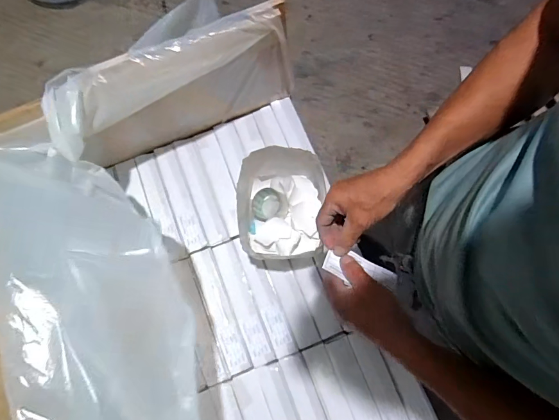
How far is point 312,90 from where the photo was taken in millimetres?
1590

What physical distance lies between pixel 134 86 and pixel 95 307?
1.507 feet

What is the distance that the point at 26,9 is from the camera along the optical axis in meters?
1.764

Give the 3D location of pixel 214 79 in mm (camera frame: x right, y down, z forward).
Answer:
(-147, -292, 814)

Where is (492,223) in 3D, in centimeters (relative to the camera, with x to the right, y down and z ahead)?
(18.5, 1.1, 31.2)

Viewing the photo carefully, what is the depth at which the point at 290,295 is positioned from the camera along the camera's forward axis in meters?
0.910

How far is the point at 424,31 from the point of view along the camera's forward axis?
1.711 meters

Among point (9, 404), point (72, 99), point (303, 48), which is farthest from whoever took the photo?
point (303, 48)

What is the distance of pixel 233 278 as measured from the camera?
936mm

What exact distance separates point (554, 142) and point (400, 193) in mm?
177

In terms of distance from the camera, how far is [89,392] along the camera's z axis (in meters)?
0.657

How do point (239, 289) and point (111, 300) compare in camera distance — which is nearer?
point (111, 300)

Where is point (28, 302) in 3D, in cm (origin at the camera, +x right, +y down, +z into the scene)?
(-45.7, 16.8, 66.4)

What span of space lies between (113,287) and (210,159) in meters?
0.416

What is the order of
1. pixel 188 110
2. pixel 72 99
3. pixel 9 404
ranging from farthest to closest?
pixel 188 110, pixel 72 99, pixel 9 404

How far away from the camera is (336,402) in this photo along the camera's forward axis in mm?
864

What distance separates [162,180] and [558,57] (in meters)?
0.877

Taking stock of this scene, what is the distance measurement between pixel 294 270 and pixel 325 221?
19.12 inches

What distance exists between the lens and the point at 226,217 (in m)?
0.983

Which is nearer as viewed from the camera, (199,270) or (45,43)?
(199,270)

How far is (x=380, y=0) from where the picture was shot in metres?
1.761

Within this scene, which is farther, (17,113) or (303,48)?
(303,48)

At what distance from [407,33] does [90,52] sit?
1522 mm
